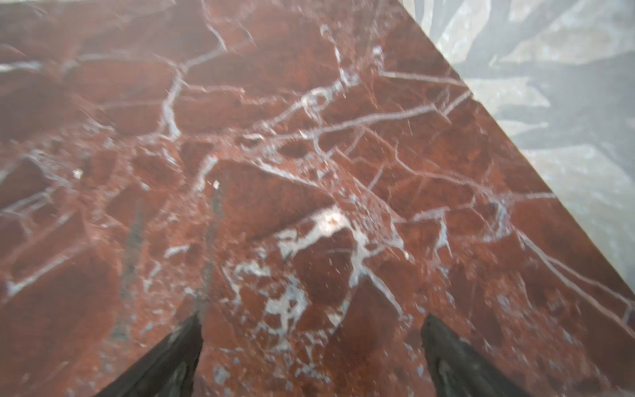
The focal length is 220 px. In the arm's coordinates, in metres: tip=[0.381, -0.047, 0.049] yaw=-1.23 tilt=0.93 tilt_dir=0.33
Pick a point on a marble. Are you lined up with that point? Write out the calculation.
Marble: pixel (261, 167)
Spot straight below the gripper: (305, 325)
Offset right in the image ≈ -0.034 m
Offset up in the image ≈ 0.101 m
Image right, in the arm's axes = (cos(yaw), sin(yaw)) = (cos(-1.23), sin(-1.23)) = (0.334, -0.942)
Image up, in the arm's axes = (-sin(yaw), cos(yaw)) = (0.942, 0.334)
Move = offset right × image right + offset up × image up = -0.034 × (0.334, -0.942) + 0.101 × (0.942, 0.334) = (0.084, 0.066) m
Goal = tip + move = (0.381, -0.047) + (0.084, 0.066) = (0.465, 0.019) m
Length of the move = √(0.084² + 0.066²) = 0.107 m
Lined up (within 0.02 m)? 0.107 ≥ 0.02, so no
